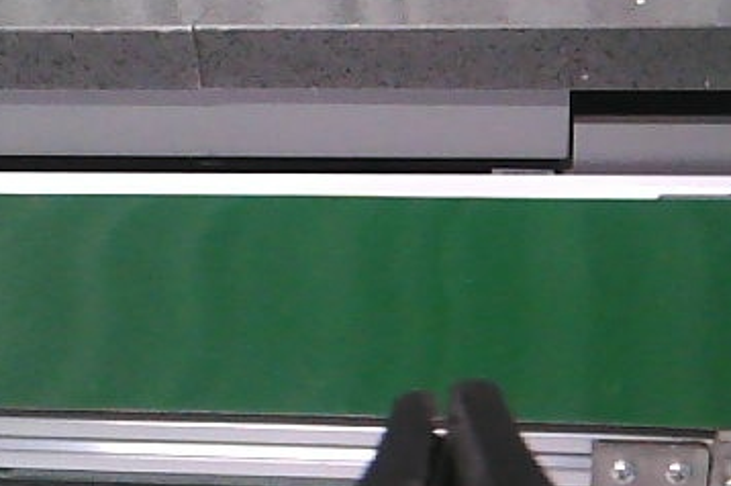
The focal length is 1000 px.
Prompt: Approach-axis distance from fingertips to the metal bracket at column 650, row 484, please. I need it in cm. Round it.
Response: 15 cm

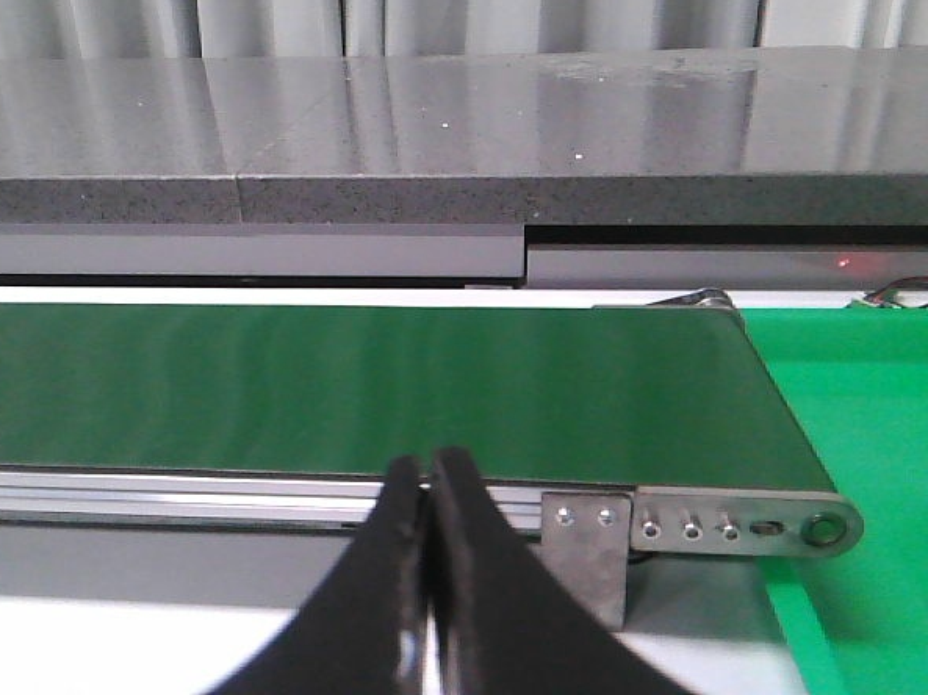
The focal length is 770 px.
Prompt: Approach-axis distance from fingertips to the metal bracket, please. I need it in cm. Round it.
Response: 15 cm

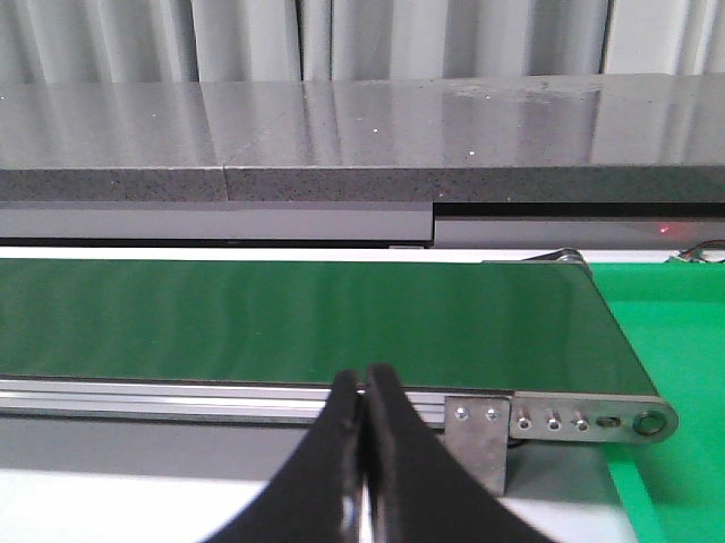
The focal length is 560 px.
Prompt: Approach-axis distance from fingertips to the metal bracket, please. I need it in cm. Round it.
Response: 15 cm

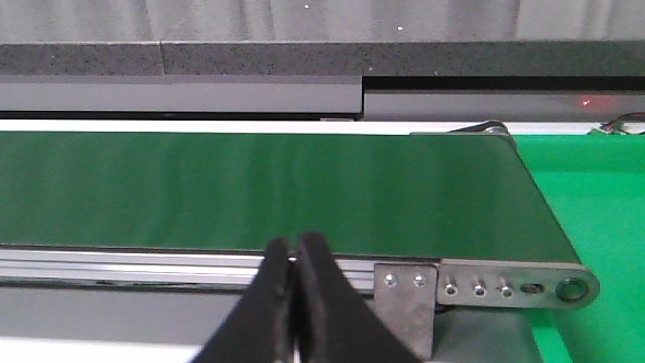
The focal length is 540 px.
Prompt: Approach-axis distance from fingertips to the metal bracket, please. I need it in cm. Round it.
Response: 15 cm

